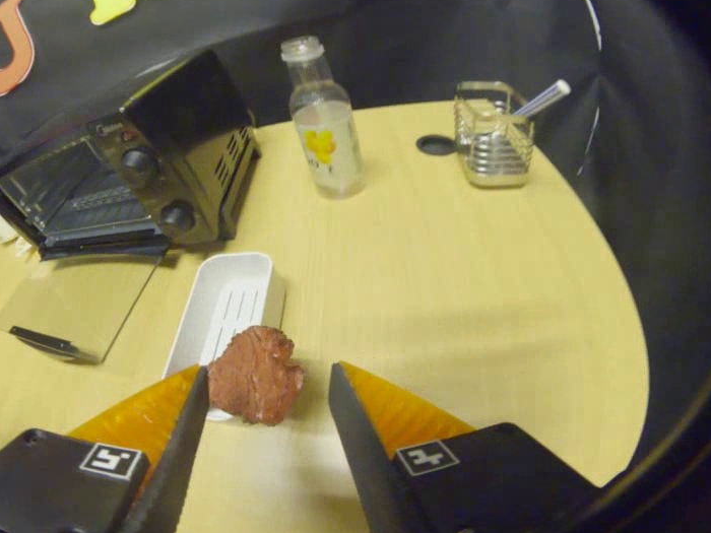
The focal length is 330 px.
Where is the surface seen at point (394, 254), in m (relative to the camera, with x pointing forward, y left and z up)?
(0.295, -0.036, 0.012)

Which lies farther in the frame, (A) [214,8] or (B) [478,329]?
(A) [214,8]

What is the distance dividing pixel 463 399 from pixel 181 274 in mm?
294

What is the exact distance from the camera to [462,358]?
0.752ft

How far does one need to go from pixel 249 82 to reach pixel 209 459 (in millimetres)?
678

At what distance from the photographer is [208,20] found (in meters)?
0.393

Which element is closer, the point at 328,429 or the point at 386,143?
the point at 328,429

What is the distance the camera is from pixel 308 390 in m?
0.221

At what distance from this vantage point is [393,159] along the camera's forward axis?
0.386 metres

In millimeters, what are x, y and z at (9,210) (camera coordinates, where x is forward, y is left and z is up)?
(244, 459, 81)

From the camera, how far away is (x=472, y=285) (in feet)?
0.876

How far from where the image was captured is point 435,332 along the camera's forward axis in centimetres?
24.5

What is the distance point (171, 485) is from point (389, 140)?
0.453 metres

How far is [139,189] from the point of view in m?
0.228

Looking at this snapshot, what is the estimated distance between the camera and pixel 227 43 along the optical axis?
44.1 cm

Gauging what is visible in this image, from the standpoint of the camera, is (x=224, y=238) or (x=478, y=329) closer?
(x=478, y=329)

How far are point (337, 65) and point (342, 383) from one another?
608 millimetres
